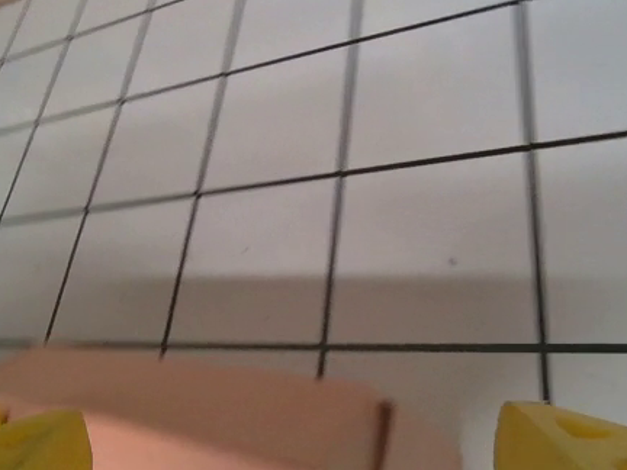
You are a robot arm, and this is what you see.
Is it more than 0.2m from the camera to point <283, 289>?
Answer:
yes
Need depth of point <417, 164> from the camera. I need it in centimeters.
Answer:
around 31.1cm
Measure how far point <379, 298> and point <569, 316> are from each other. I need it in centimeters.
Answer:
around 8.4cm
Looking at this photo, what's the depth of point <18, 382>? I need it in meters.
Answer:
around 0.198m
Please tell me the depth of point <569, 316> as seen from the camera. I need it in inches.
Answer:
around 9.7in
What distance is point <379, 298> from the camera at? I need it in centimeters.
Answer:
around 28.5cm
